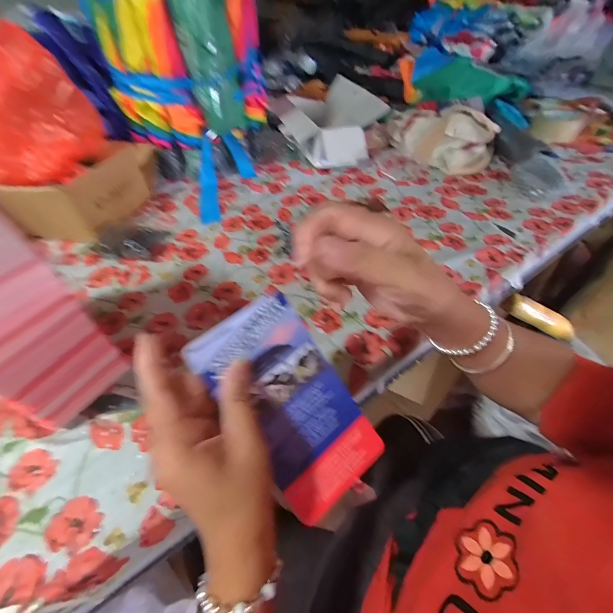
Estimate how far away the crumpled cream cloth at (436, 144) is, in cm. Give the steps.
Edge pixels: (386, 120), (491, 158)
True span ≈ 25.7 cm
Span in the image = sqrt((491 - 386)^2 + (158 - 120)^2) = 112 px
Focal length ≈ 290 px
Depth = focal length * true span / span in the image = 290 * 25.7 / 112 = 66.5 cm
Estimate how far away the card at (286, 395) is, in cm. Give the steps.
Edge pixels: (215, 325), (338, 507)
True span ≈ 17.7 cm
Span in the image = sqrt((338 - 215)^2 + (507 - 325)^2) = 220 px
Depth = focal length * true span / span in the image = 290 * 17.7 / 220 = 23.3 cm
